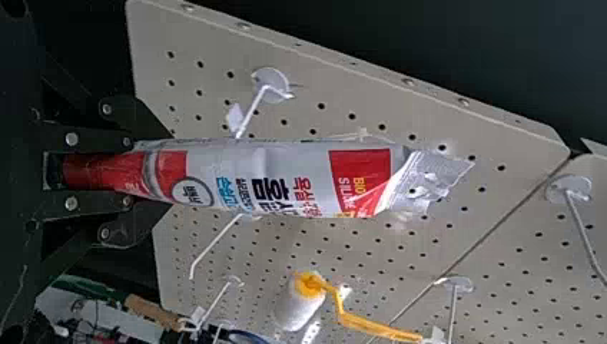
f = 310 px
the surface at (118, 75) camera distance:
13.4 inches
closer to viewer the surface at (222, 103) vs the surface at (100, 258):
The surface at (222, 103)
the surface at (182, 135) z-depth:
13.3 inches
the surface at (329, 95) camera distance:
10.7 inches
